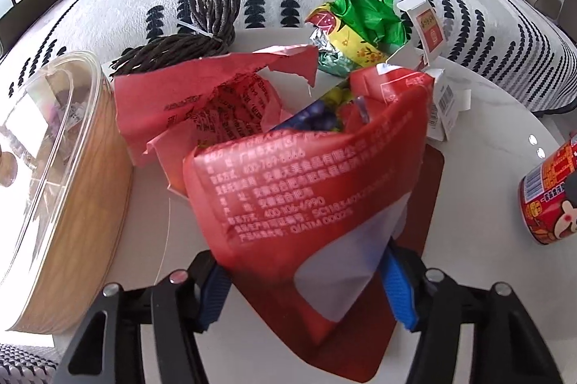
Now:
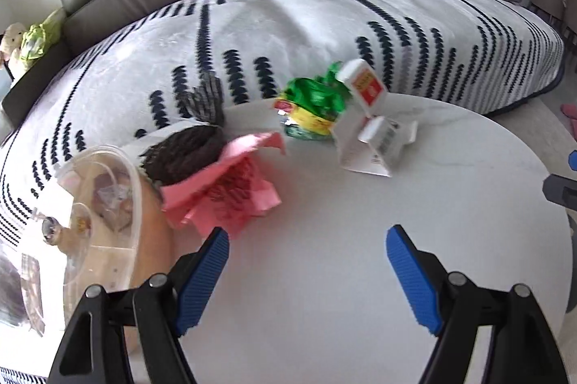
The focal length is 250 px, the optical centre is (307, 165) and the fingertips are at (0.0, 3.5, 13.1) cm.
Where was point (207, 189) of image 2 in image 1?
[193, 108]
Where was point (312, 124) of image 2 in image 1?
[358, 52]
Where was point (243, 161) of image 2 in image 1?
[252, 81]
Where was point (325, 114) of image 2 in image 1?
[377, 43]
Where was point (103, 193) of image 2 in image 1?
[62, 112]
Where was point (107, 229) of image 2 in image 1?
[56, 160]
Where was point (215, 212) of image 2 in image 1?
[197, 144]
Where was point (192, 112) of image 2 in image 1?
[196, 21]
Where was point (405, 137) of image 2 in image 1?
[460, 103]
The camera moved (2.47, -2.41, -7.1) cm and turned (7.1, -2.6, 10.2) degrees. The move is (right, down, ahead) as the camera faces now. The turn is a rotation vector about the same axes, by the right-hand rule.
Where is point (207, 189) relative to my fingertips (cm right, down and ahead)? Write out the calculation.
Same point in image 1: (193, 108)
Lens distortion: too large to triangulate
Depth by eye ≈ 19.1 cm
Right of the camera ≈ -8.1 cm
Down from the camera ≈ 1.9 cm
From the fingertips = (right, down, depth) − fingertips = (-8.1, 1.9, 19.1) − (0.0, 3.5, 13.1) = (-8.1, -1.6, 6.0) cm
Between the fingers? no
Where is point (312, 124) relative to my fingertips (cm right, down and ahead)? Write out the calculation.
Same point in image 1: (358, 52)
Lens distortion: too large to triangulate
Depth by eye ≈ 23.5 cm
Right of the camera = (x − centre x) × depth ÷ focal length = (312 − 307) × 23.5 ÷ 250 = 0.5 cm
Down from the camera = (y − centre y) × depth ÷ focal length = (124 − 165) × 23.5 ÷ 250 = -3.9 cm
From the fingertips = (right, down, depth) − fingertips = (0.5, -3.9, 23.5) − (0.0, 3.5, 13.1) = (0.5, -7.4, 10.4) cm
Between the fingers? no
